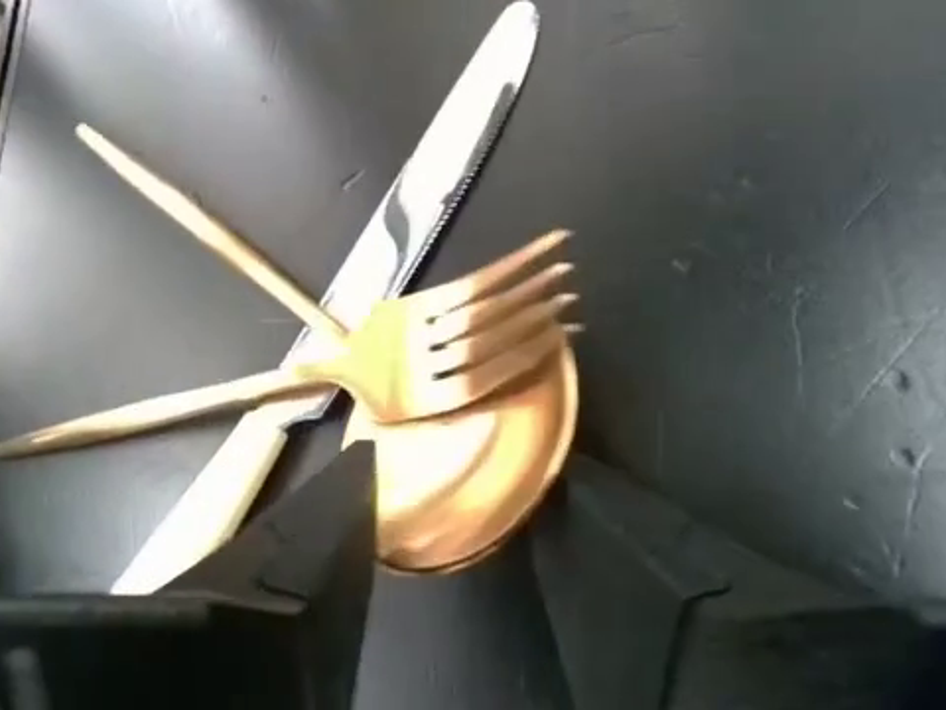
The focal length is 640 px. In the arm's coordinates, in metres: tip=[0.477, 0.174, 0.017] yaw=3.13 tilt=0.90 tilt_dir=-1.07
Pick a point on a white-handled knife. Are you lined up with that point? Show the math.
White-handled knife: pixel (426, 168)
Going straight down, the gripper lands at: (457, 466)
Offset right in the picture ≈ -0.006 m
Offset up in the picture ≈ 0.065 m
Picture right, in the arm's axes = (cos(yaw), sin(yaw)) = (cos(3.13), sin(3.13)) = (-1.000, 0.012)
Picture up, in the arm's axes = (-sin(yaw), cos(yaw)) = (-0.012, -1.000)
Move = offset right × picture right + offset up × picture up = -0.006 × (-1.000, 0.012) + 0.065 × (-0.012, -1.000) = (0.005, -0.065) m
Goal = tip + move = (0.477, 0.174) + (0.005, -0.065) = (0.482, 0.109) m
Length of the move = √(0.005² + (-0.065)²) = 0.065 m
Lined up (within 0.02 m)? 0.065 ≥ 0.02, so no
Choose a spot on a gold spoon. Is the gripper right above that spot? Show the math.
Gold spoon: pixel (489, 458)
Going straight down, the gripper lands at: (457, 466)
Offset right in the picture ≈ 0.012 m
Offset up in the picture ≈ -0.003 m
Picture right, in the arm's axes = (cos(yaw), sin(yaw)) = (cos(3.13), sin(3.13)) = (-1.000, 0.012)
Picture up, in the arm's axes = (-sin(yaw), cos(yaw)) = (-0.012, -1.000)
Move = offset right × picture right + offset up × picture up = 0.012 × (-1.000, 0.012) + (-0.003) × (-0.012, -1.000) = (-0.012, 0.003) m
Goal = tip + move = (0.477, 0.174) + (-0.012, 0.003) = (0.465, 0.177) m
Length of the move = √((-0.012)² + 0.003²) = 0.012 m
Lined up (within 0.02 m)? 0.012 < 0.02, so yes
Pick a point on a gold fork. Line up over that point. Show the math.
Gold fork: pixel (470, 328)
Going straight down, the gripper lands at: (457, 466)
Offset right in the picture ≈ 0.011 m
Offset up in the picture ≈ 0.017 m
Picture right, in the arm's axes = (cos(yaw), sin(yaw)) = (cos(3.13), sin(3.13)) = (-1.000, 0.012)
Picture up, in the arm's axes = (-sin(yaw), cos(yaw)) = (-0.012, -1.000)
Move = offset right × picture right + offset up × picture up = 0.011 × (-1.000, 0.012) + 0.017 × (-0.012, -1.000) = (-0.011, -0.017) m
Goal = tip + move = (0.477, 0.174) + (-0.011, -0.017) = (0.466, 0.157) m
Length of the move = √((-0.011)² + (-0.017)²) = 0.02025 m
Lined up before the move (within 0.02 m)? 0.02025 ≥ 0.02, so no
